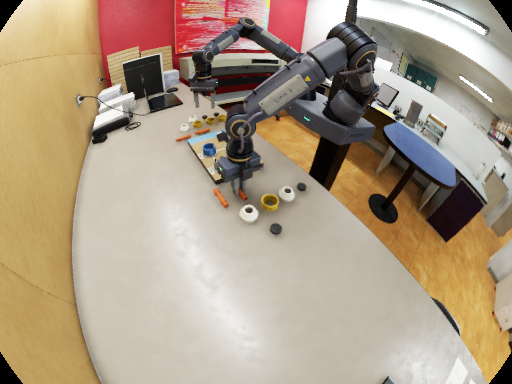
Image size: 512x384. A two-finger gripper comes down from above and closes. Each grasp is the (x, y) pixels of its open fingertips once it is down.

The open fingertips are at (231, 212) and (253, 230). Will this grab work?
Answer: No

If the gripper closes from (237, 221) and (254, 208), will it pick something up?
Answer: Yes

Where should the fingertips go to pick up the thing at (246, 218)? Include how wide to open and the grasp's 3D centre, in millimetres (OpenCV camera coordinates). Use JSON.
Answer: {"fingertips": [[236, 215], [261, 217]], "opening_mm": 69, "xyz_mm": [-20, 67, 499]}

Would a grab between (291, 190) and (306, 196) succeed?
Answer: No

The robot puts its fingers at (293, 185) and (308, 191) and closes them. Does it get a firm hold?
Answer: Yes

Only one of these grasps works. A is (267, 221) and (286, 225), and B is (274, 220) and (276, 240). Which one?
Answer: B

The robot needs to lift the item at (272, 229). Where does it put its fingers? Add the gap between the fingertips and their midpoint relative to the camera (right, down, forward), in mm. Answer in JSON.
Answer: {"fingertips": [[266, 228], [284, 233]], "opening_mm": 52, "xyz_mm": [52, 104, 477]}

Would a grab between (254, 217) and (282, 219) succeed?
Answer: No

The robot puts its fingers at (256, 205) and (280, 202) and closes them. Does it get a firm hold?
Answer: Yes

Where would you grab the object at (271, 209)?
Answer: [[257, 202], [280, 207]]

